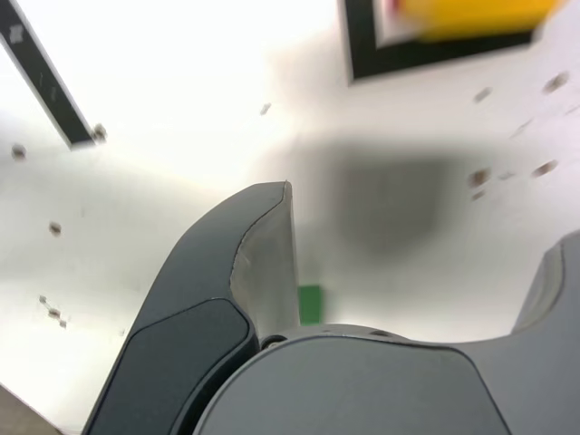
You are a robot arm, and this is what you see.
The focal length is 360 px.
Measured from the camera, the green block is 30.7 cm away.
